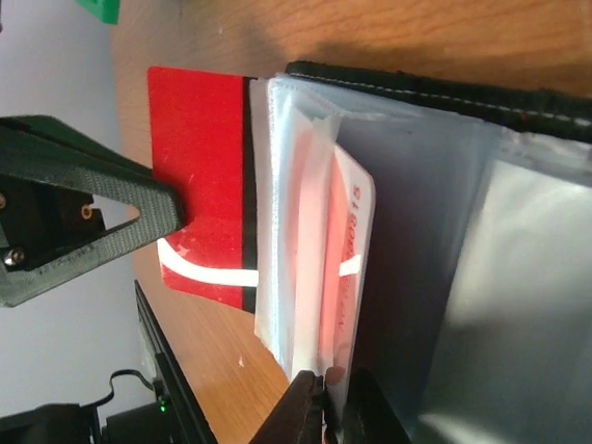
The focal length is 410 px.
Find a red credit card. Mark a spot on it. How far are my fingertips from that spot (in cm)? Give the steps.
Where the fingertips would meet: at (338, 386), depth ~ 9.6 cm
Red credit card: at (199, 109), depth ~ 13.3 cm
Forward = object depth - fingertip depth = 13.3 - 9.6 = 3.7 cm
Right of the fingertips ~ -4.5 cm
Down from the fingertips ~ -7.8 cm
Straight-line distance = sqrt(forward**2 + right**2 + down**2) = sqrt(3.7**2 + (-4.5)**2 + (-7.8)**2) = 9.7 cm
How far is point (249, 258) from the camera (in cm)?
14.5
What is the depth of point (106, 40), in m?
0.532
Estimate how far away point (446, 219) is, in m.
0.081
